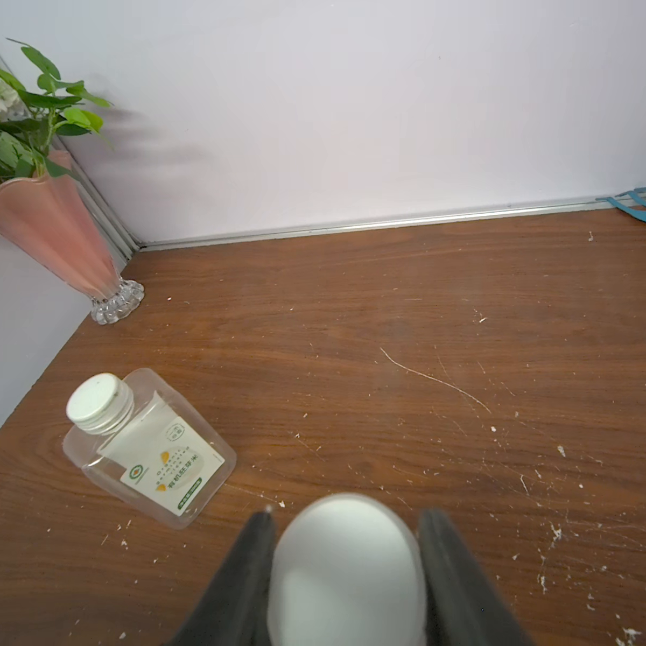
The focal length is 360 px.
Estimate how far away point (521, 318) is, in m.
0.42
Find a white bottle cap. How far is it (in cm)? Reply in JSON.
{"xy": [99, 407], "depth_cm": 26.4}
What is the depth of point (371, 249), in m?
0.56
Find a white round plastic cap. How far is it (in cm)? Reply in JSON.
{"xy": [347, 577], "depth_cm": 7.7}
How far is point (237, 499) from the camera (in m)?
0.36
